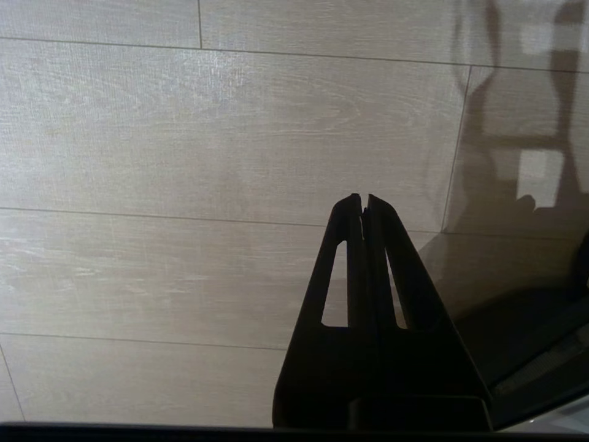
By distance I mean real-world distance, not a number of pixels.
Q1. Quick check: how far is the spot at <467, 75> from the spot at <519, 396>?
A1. approximately 12.4 inches

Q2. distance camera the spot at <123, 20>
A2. approximately 16.8 inches

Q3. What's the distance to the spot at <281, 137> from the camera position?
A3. approximately 18.0 inches

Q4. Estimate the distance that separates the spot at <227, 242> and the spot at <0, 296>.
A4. approximately 13.3 inches

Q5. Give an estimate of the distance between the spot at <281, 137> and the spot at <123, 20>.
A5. approximately 7.8 inches

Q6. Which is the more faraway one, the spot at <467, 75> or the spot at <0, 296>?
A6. the spot at <0, 296>

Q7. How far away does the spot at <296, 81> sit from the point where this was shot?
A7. approximately 17.0 inches

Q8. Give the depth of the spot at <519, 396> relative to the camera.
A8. approximately 12.0 inches

